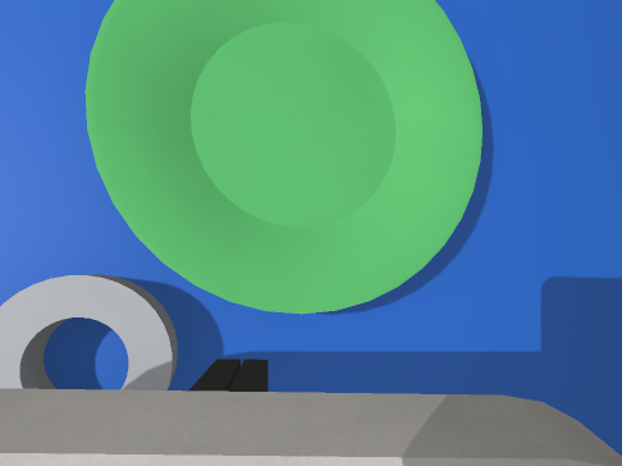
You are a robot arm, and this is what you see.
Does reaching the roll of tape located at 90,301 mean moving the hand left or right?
Looks like left.

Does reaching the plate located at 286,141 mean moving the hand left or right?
Looks like right.

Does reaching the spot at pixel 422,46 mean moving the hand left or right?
Looks like right.

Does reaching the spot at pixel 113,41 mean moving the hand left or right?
Looks like left.

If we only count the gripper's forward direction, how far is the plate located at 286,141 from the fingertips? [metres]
The plate located at 286,141: 0.037 metres.

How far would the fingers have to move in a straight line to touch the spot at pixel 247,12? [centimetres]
My estimate: 14.3 centimetres.

